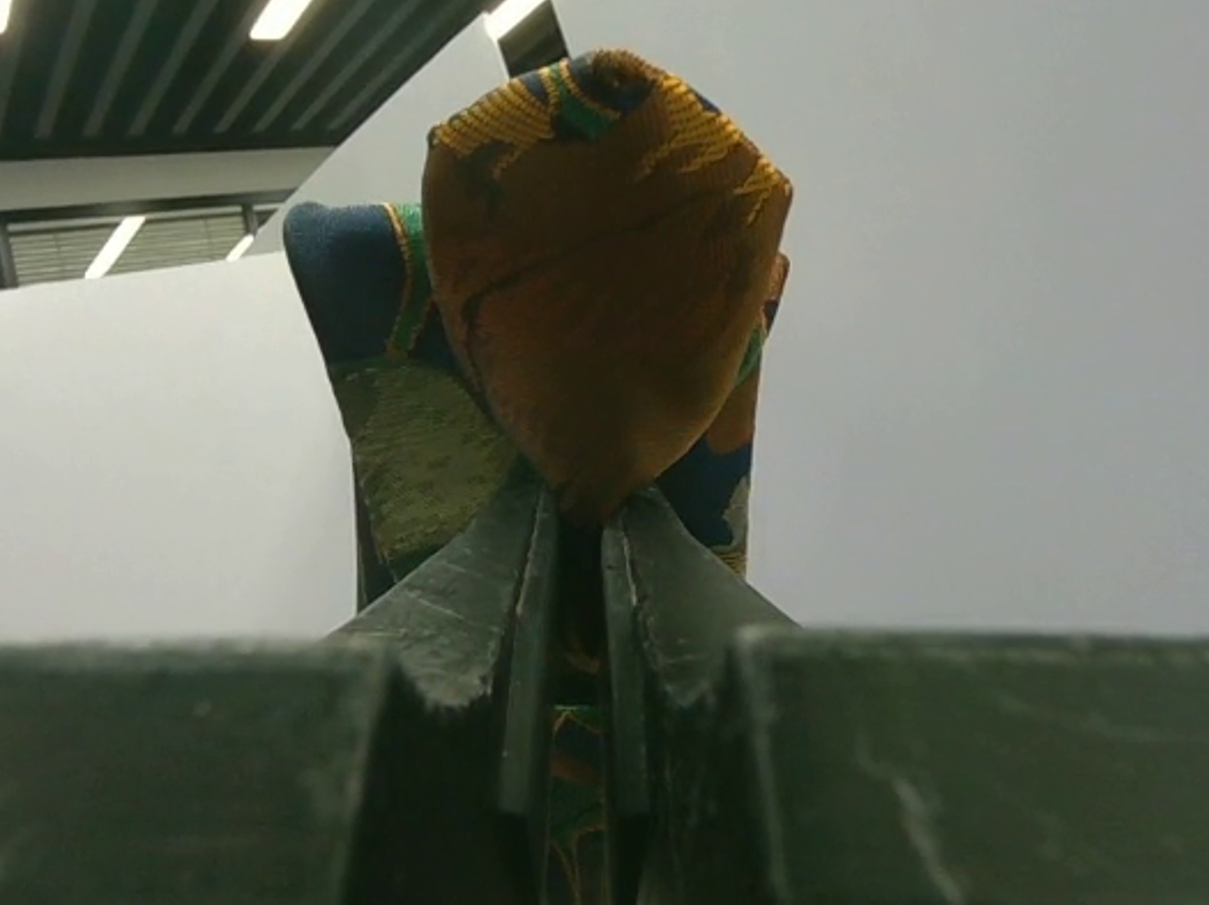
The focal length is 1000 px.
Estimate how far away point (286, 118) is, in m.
3.826
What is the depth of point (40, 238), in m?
3.869
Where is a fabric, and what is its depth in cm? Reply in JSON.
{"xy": [542, 312], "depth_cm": 10.9}
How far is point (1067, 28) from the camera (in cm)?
54.7
